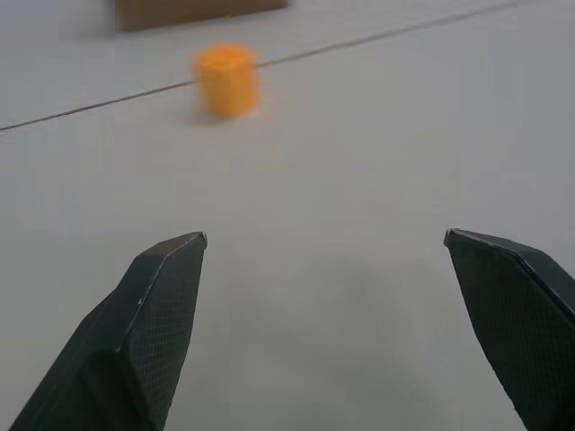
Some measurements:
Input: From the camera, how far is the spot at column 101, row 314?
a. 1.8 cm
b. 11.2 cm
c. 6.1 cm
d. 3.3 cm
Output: c
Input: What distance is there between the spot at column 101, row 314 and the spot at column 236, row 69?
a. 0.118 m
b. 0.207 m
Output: b
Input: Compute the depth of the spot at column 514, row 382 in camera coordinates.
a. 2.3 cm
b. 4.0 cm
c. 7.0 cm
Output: c
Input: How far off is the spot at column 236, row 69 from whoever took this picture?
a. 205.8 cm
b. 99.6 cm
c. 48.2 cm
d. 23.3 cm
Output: d
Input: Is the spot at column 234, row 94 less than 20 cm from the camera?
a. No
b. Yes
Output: a
